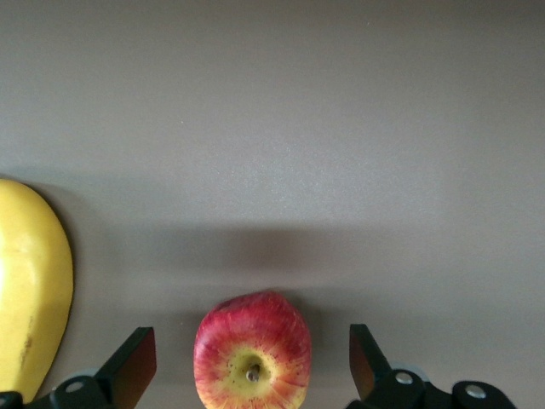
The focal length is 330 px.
closer object to fingertips the apple vs the banana	apple
